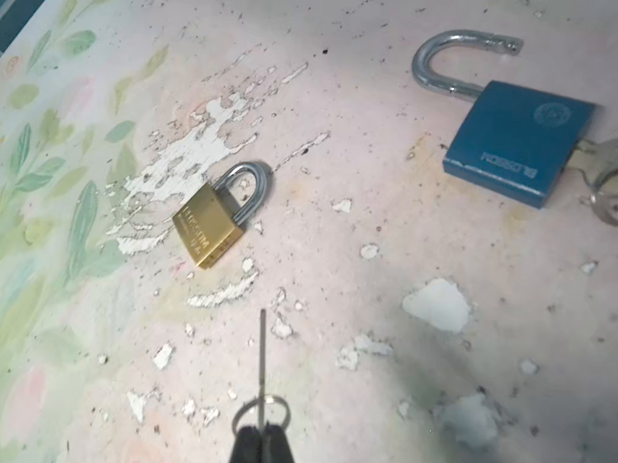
1. hey which is further back, the blue open-shackled padlock at [513, 148] or the brass padlock at [208, 229]
brass padlock
2. How wide should I open the fingers to get around the brass padlock at [208, 229]? (in centimeters) Leave out the unit.
2.8
3. What size is the brass padlock at [208, 229] along its longest edge? (in centimeters) Leave out the unit.
5.4
